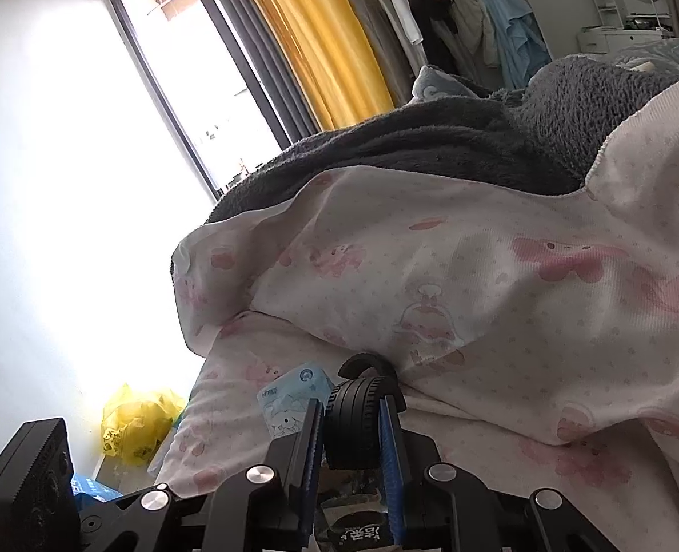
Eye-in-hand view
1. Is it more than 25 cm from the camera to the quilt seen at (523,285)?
Nope
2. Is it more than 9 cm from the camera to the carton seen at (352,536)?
Yep
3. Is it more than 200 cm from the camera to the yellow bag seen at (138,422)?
Nope
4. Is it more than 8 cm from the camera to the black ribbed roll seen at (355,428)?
Yep
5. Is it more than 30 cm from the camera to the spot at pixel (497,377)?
Nope
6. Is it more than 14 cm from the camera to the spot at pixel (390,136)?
Yep
